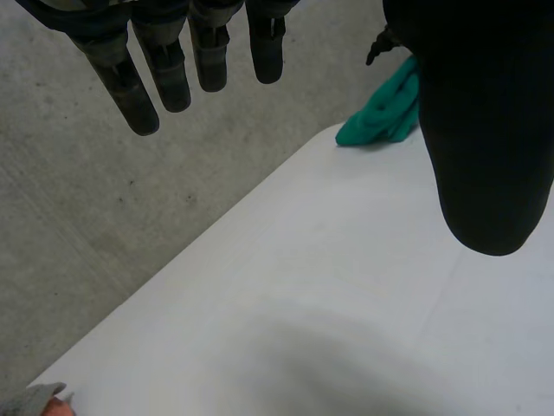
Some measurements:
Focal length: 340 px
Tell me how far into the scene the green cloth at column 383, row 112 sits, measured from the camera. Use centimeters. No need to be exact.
59
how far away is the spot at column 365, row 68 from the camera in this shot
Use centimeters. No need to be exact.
110
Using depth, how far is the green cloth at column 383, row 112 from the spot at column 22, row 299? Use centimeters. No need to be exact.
67
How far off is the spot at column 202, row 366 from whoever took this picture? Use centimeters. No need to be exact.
33
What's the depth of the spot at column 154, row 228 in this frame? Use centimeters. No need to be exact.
67
